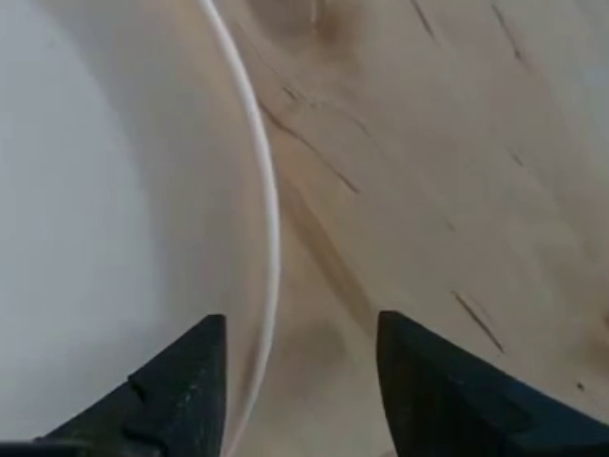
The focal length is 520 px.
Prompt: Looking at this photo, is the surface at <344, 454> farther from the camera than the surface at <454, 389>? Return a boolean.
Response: True

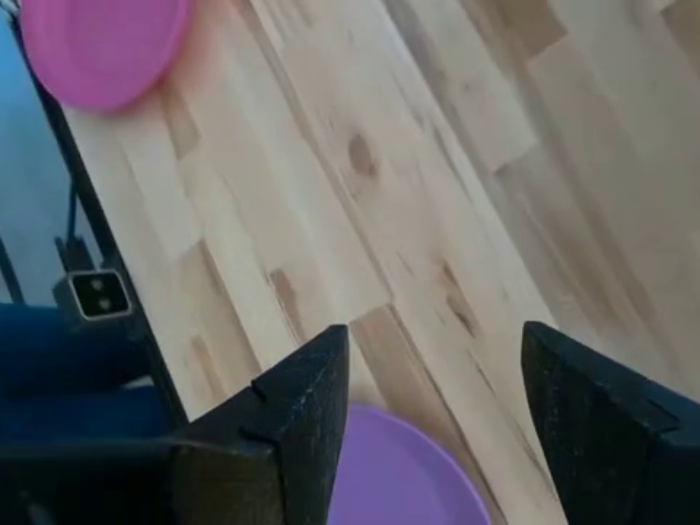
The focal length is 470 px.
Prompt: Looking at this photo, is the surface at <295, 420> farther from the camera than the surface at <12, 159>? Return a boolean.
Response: False

